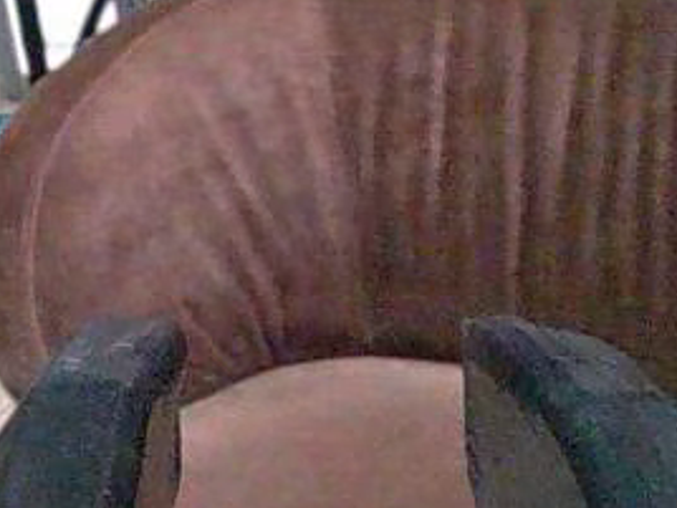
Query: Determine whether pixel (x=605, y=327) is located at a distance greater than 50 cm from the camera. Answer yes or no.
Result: Yes
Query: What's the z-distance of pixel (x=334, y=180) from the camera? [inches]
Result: Approx. 33.4 in
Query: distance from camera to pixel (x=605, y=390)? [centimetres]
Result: Approx. 8.2 cm
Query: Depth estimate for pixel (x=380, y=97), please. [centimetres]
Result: Approx. 84.0 cm
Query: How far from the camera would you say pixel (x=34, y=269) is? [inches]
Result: Approx. 30.0 in
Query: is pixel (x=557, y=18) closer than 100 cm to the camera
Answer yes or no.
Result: Yes
